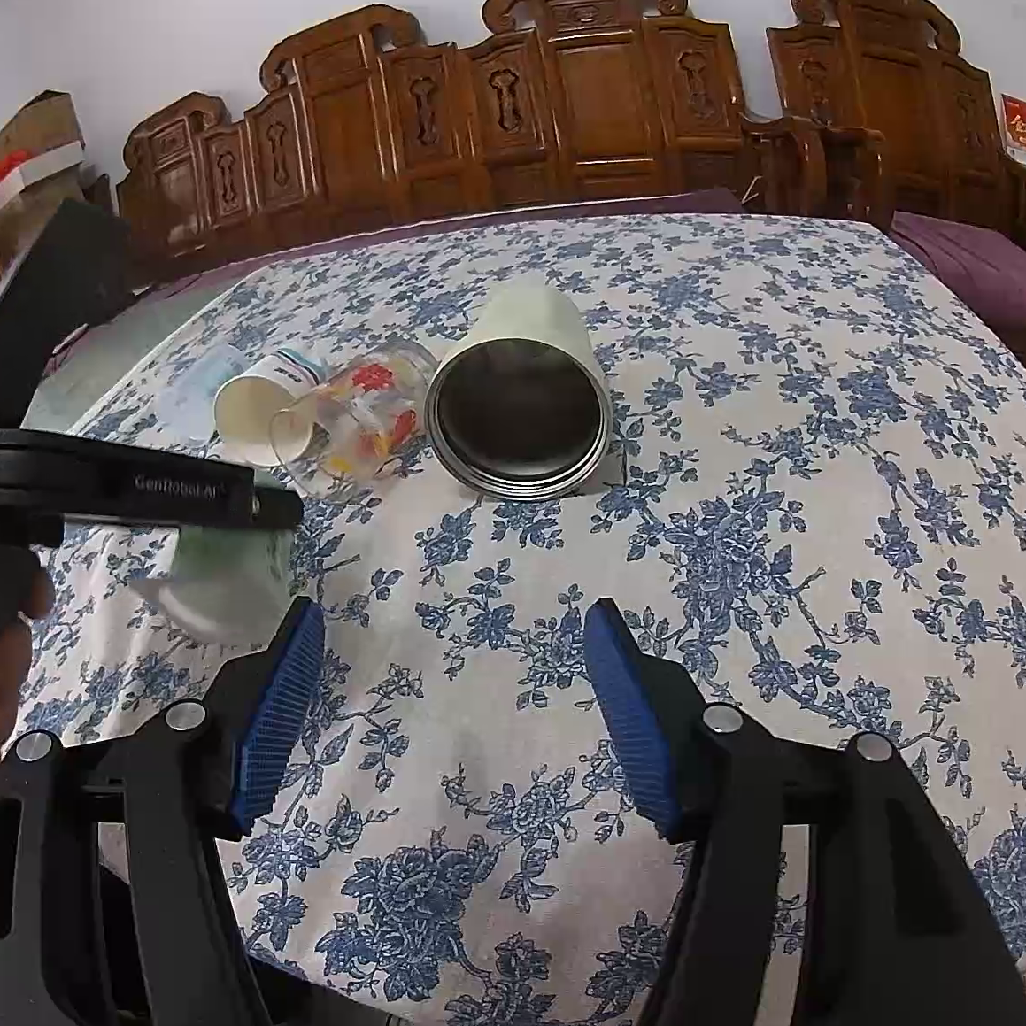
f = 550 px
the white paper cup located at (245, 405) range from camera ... 34.5 centimeters
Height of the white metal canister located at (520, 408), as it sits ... 9.0 centimeters
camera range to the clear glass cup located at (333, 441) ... 34.1 centimeters
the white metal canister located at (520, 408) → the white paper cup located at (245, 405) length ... 18.3 centimeters
